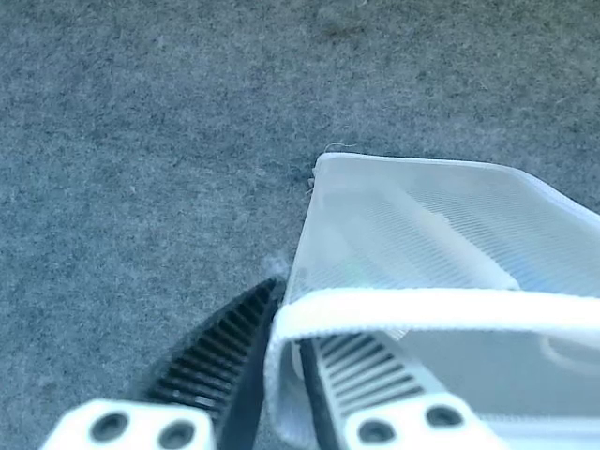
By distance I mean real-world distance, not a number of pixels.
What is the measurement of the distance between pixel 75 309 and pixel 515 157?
0.989ft

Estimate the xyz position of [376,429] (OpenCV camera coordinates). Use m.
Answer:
(0.013, 0.033, 0.069)

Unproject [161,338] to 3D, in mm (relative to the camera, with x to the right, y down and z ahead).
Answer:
(-88, 70, 273)

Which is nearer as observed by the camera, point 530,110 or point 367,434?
point 367,434

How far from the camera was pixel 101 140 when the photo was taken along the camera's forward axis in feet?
0.942

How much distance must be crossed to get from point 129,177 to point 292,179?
10.8 centimetres

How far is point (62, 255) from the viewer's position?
280mm

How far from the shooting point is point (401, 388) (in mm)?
80

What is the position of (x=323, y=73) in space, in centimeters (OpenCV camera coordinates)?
(1.7, -10.5, 28.7)

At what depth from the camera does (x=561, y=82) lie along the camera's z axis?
280 millimetres

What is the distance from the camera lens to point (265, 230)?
0.910ft

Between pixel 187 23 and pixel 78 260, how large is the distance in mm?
176

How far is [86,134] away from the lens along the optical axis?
0.945 ft

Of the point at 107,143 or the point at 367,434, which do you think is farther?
the point at 107,143

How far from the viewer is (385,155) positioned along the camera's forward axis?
10.99 inches

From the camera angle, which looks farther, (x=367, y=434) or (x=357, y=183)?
(x=357, y=183)

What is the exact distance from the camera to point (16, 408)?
0.272m

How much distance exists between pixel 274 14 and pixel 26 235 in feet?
0.734

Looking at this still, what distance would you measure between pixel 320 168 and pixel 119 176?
0.440 ft

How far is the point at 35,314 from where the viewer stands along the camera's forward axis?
10.90 inches

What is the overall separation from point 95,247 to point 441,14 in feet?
0.915
